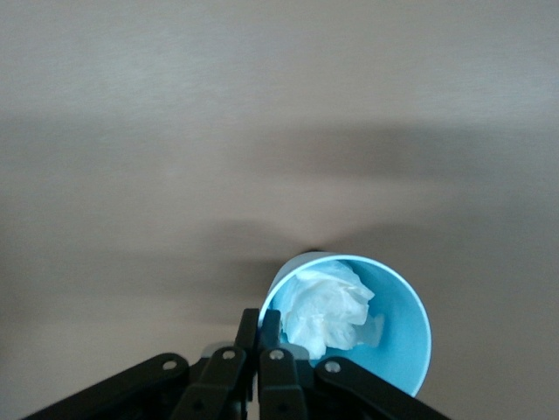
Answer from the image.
- farther target (the cup wall near (x=397, y=338), the surface at (x=126, y=205)): the surface at (x=126, y=205)
- measured depth of the surface at (x=525, y=141): 20 cm
- range the surface at (x=126, y=205) to the cup wall near (x=397, y=338): 18 cm
- camera range to the surface at (x=364, y=38): 19 cm
- depth reading for the surface at (x=363, y=315): 19 cm
- depth of the surface at (x=282, y=59): 19 cm
